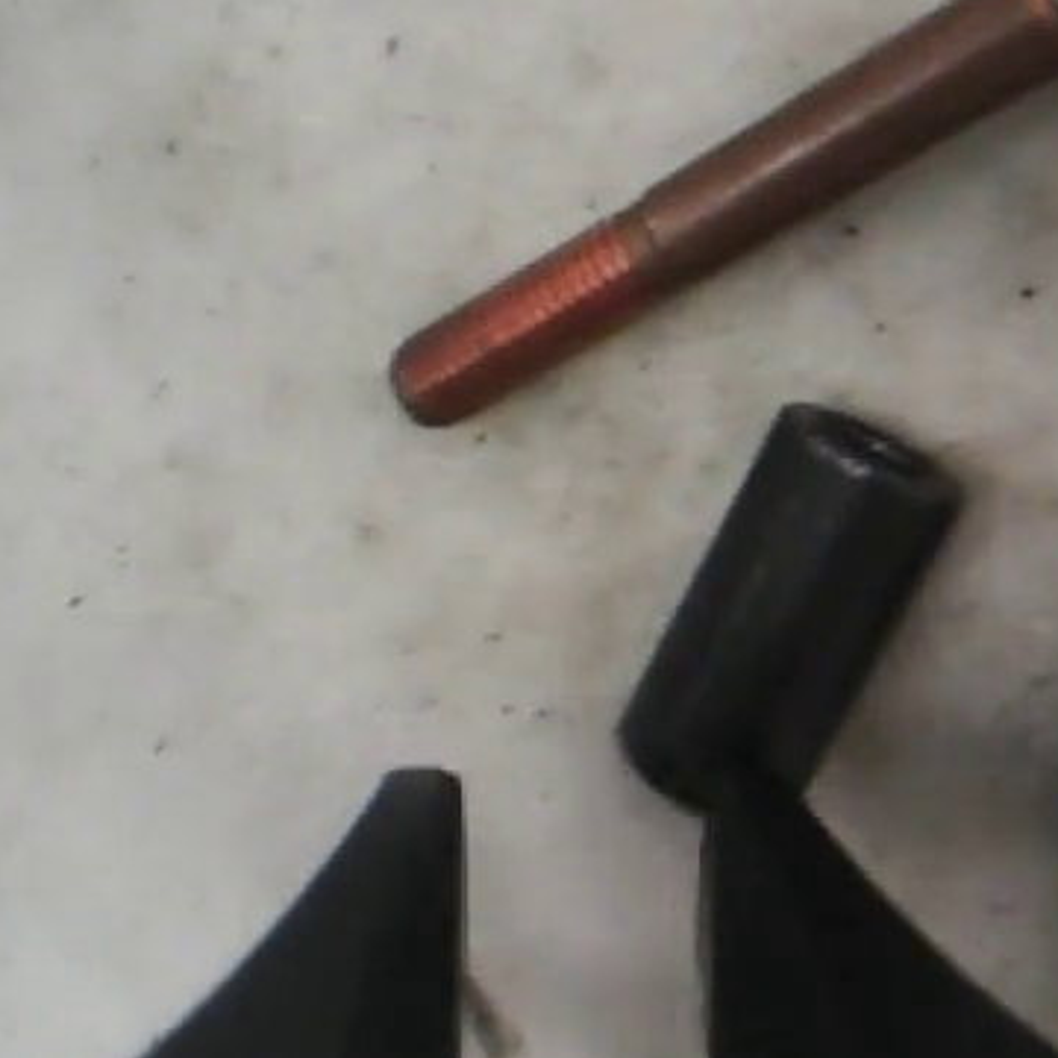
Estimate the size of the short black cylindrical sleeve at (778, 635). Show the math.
True size ≈ 3.7 cm
Opposite edges: (689, 806), (887, 429)
Size in pixels = √((887 − 689)² + (806 − 429)²) = 426 px
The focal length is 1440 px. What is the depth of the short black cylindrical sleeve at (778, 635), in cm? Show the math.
Distance from the camera = focal length × true size ÷ size in pixels = 1440 × 3.7 ÷ 426 = 12.5 cm
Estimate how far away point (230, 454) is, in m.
0.15
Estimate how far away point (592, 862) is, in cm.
14.4
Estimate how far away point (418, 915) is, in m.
0.09
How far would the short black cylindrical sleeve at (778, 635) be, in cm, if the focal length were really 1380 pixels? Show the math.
Distance from the camera = focal length × true size ÷ size in pixels = 1380 × 3.7 ÷ 426 = 12.0 cm
